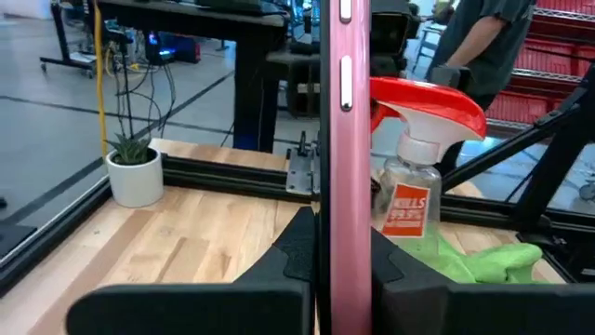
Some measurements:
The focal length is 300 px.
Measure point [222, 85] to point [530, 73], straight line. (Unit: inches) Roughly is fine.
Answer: approx. 130 in
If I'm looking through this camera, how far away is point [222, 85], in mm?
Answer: approx. 3989 mm
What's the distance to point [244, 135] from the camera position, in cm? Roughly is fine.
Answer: approx. 87 cm
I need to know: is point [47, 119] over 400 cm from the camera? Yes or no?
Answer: no
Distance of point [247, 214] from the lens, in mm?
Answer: approx. 497 mm
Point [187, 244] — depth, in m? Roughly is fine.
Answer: approx. 0.42 m
